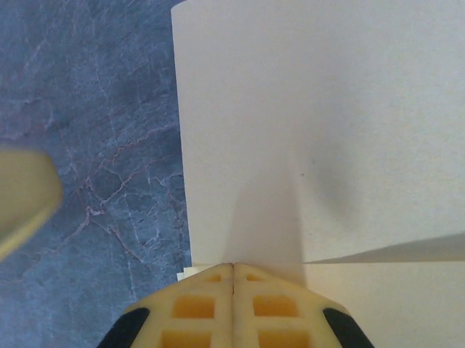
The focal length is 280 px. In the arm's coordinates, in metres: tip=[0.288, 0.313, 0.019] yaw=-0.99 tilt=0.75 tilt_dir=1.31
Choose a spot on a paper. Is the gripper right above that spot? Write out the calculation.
Paper: at (322, 108)
Spot straight below the gripper: (239, 277)
Offset right in the image ≈ 0.029 m
Offset up in the image ≈ 0.053 m
Image right, in the arm's axes = (cos(yaw), sin(yaw)) = (cos(-0.99), sin(-0.99)) = (0.549, -0.836)
Image up, in the arm's axes = (-sin(yaw), cos(yaw)) = (0.836, 0.549)
Move = offset right × image right + offset up × image up = 0.029 × (0.549, -0.836) + 0.053 × (0.836, 0.549) = (0.060, 0.005) m
New position = tip + move = (0.288, 0.313) + (0.060, 0.005) = (0.348, 0.318) m
Length of the move = √(0.060² + 0.005²) = 0.060 m
Lined up (within 0.02 m)? 0.060 ≥ 0.02, so no
